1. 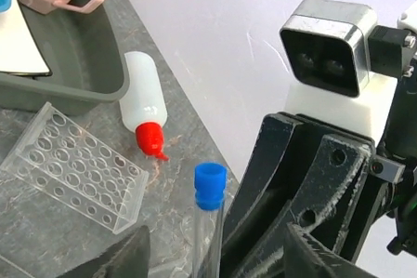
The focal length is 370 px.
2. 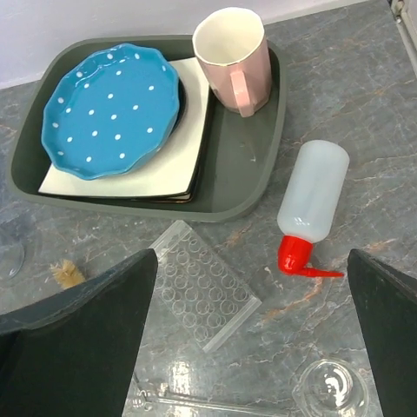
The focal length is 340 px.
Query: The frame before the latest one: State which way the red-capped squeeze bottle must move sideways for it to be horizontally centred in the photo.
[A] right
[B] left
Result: A
